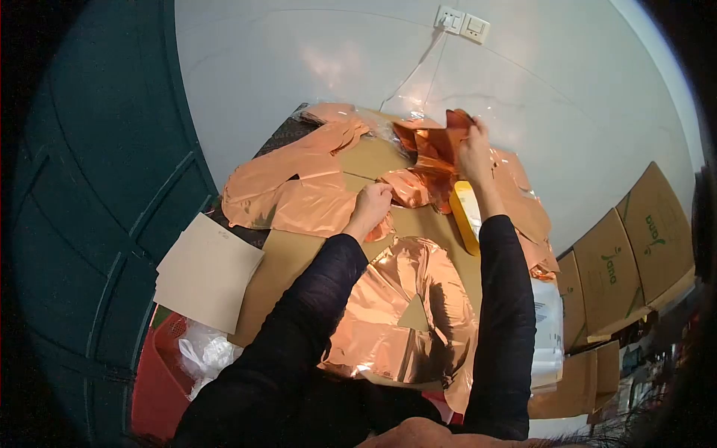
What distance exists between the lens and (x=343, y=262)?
36.6cm

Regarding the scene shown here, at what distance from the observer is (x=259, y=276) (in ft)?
1.216

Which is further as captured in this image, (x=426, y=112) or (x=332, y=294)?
(x=426, y=112)

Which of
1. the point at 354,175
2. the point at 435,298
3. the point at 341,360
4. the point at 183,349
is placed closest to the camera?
the point at 341,360

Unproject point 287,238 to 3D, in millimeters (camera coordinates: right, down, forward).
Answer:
(-146, 30, 433)

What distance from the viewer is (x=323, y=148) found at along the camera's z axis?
1.992ft

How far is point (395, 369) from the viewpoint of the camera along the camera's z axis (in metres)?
0.323

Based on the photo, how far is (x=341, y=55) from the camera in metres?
0.645

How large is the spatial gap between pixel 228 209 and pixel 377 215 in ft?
1.095

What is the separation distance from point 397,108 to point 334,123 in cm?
27.9

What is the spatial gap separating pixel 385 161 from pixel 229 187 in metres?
0.419

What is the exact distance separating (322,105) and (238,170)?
16.31 inches

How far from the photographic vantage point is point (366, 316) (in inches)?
14.61

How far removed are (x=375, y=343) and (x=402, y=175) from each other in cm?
41.5

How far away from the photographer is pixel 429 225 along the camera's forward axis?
51.1 cm

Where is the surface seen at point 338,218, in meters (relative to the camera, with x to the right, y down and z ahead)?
(-0.050, -0.010, 0.482)

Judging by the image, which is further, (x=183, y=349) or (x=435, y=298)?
(x=183, y=349)

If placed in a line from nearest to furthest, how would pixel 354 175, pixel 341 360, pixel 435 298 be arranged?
1. pixel 341 360
2. pixel 435 298
3. pixel 354 175

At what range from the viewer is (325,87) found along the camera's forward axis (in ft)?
2.545

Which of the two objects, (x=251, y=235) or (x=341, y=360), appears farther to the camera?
(x=251, y=235)

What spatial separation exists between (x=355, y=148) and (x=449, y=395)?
63.4 centimetres

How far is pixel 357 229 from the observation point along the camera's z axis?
412mm

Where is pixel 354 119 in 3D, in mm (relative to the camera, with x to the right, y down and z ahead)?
(-24, -333, 689)
